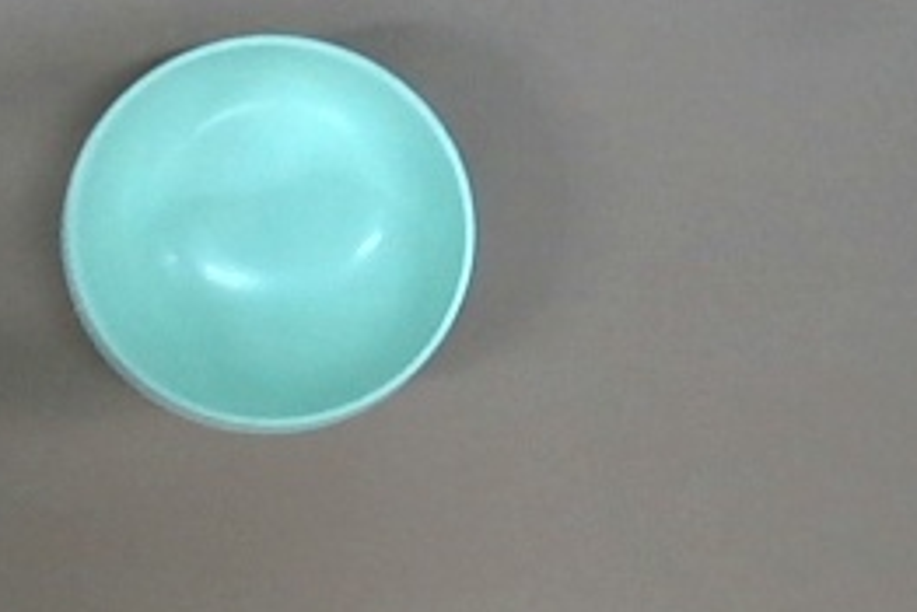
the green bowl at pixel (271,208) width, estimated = 13.9 centimeters.
